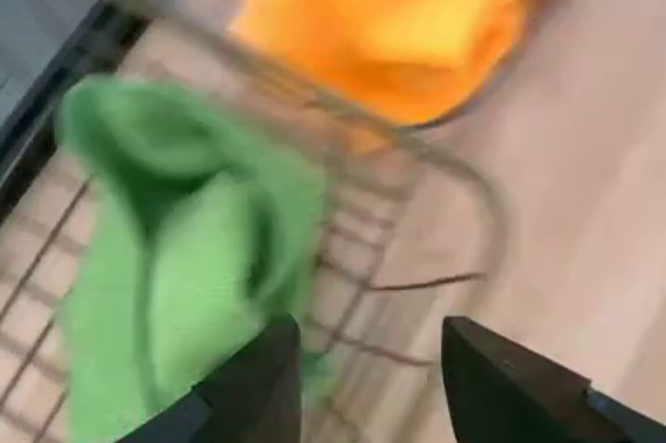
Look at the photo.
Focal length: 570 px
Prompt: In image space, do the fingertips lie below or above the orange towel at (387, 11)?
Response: Below

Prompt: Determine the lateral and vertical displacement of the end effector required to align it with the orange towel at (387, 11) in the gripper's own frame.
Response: 15 mm to the right, 68 mm up

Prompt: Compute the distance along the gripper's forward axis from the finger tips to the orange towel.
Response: Around 137 mm

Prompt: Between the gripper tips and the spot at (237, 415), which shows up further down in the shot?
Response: The spot at (237, 415)

